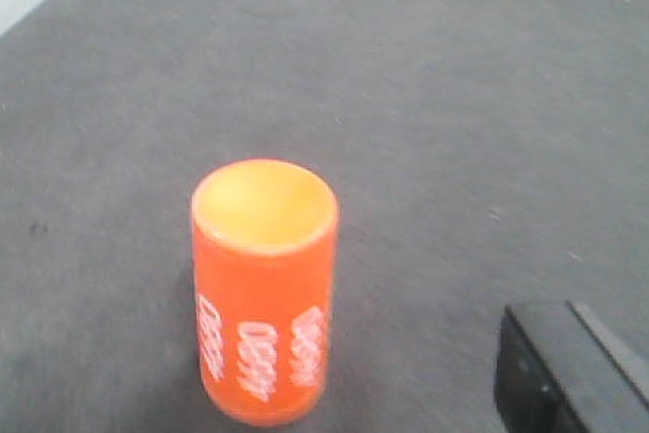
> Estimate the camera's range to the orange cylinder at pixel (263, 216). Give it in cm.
20.9 centimetres
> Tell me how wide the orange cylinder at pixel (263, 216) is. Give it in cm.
4.2 centimetres
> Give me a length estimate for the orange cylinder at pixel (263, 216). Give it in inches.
3.4 inches
